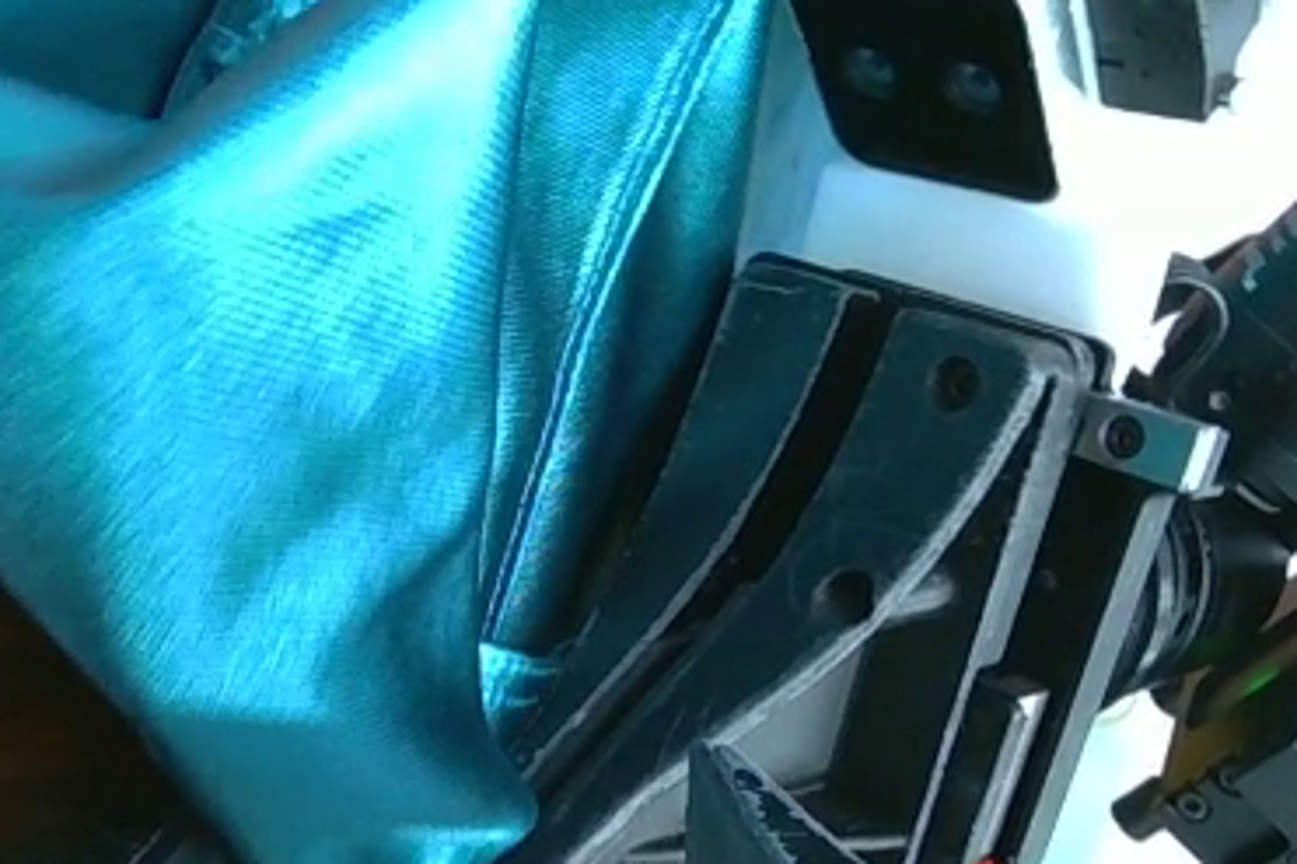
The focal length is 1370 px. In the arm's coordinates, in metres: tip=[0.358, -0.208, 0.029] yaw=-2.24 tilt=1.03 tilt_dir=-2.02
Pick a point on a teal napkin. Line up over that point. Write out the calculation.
Teal napkin: pixel (239, 162)
Where the gripper would land: (308, 698)
Gap right in the picture: about -0.020 m
Gap up in the picture: about 0.075 m
Picture right, in the arm's axes = (cos(yaw), sin(yaw)) = (cos(-2.24), sin(-2.24)) = (-0.620, -0.784)
Picture up, in the arm's axes = (-sin(yaw), cos(yaw)) = (0.784, -0.620)
Move = gap right * picture right + gap up * picture up = -0.020 * (-0.620, -0.784) + 0.075 * (0.784, -0.620) = (0.071, -0.031) m
Target = tip + move = (0.358, -0.208) + (0.071, -0.031) = (0.429, -0.239) m
Distance to move = sqrt(0.071^2 + (-0.031)^2) = 0.077 m
Lined up before the move (within 0.02 m)? 0.077 >= 0.02, so no
